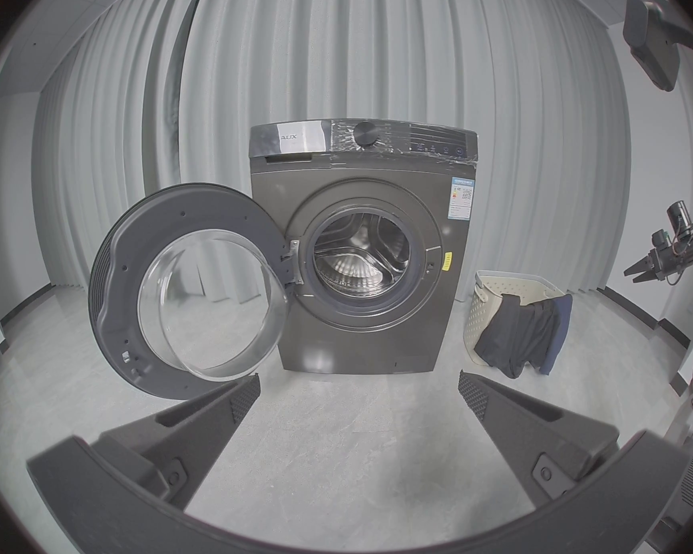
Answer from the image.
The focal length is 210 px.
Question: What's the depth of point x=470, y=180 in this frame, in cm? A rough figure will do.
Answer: 46

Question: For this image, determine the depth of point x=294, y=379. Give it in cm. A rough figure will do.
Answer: 75

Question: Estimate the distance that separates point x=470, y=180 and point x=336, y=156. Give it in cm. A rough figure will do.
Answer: 35

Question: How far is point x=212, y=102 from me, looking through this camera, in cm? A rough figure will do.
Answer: 75

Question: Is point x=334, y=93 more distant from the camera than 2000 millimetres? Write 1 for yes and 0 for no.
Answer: 0

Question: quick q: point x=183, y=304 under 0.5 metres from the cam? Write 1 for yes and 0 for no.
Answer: 0

